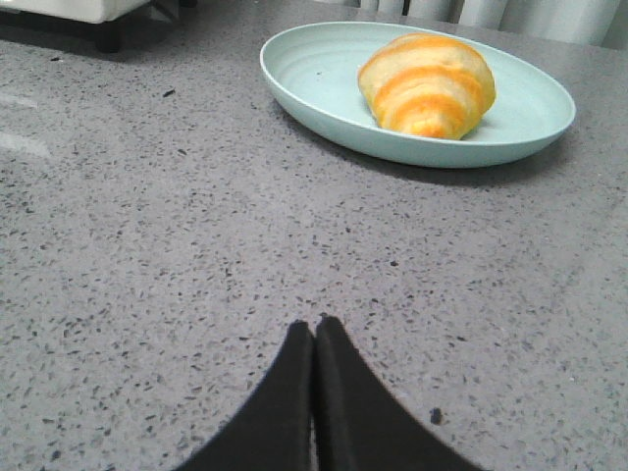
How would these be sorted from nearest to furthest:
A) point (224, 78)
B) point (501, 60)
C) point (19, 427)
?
point (19, 427), point (224, 78), point (501, 60)

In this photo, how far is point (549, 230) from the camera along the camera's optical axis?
0.789 feet

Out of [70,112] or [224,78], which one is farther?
[224,78]

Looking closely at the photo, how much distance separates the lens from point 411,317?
18.3 cm

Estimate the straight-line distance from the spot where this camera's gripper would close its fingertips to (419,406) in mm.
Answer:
55

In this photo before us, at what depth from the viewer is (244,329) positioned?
169mm

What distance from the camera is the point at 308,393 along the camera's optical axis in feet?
0.27

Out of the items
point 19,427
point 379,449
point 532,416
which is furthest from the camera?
point 532,416

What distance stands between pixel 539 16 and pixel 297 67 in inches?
14.33

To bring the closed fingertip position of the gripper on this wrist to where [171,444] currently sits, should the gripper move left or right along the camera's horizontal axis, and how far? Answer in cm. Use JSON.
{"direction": "left", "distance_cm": 4.1}

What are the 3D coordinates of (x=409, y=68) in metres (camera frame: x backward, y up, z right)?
(-0.280, 0.091, 0.053)

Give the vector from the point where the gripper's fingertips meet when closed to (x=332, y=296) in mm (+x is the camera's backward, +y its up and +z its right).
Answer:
(-69, 4, 5)

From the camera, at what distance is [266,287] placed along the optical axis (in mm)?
186

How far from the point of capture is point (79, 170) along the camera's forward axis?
23.2 cm

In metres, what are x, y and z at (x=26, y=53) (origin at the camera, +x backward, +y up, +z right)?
(-0.331, 0.117, -0.200)

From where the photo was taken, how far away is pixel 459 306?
191 mm

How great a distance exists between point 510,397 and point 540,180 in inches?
6.25

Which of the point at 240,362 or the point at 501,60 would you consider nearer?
the point at 240,362

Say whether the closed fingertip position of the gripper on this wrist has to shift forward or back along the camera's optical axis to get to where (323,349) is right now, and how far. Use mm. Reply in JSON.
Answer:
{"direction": "back", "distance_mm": 21}

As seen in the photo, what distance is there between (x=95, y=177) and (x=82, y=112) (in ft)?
0.23

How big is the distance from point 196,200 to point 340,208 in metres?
0.07

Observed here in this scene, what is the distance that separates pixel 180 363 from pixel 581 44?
0.56m

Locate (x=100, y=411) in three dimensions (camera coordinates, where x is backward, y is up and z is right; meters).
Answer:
(-0.139, -0.054, -0.063)

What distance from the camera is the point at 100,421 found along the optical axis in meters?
0.14

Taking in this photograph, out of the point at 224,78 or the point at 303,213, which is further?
the point at 224,78

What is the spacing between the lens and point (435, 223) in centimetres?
23.3

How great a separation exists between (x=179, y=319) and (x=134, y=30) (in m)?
0.31
